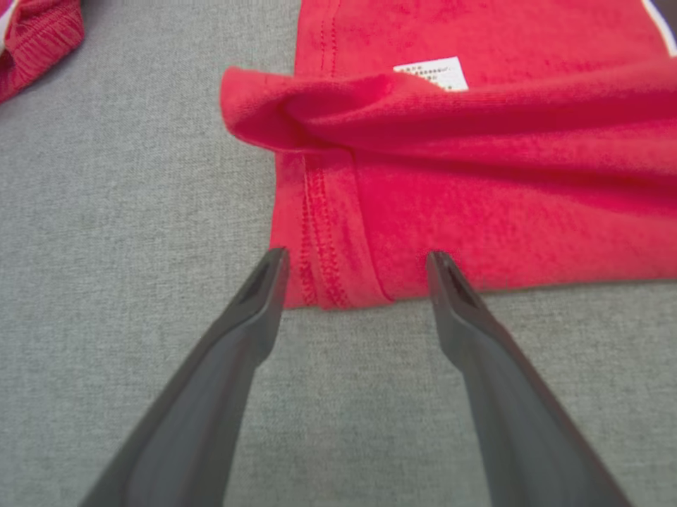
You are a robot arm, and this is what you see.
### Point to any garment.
(531,177)

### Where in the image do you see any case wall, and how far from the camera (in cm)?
case wall not found

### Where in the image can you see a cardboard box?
no cardboard box visible

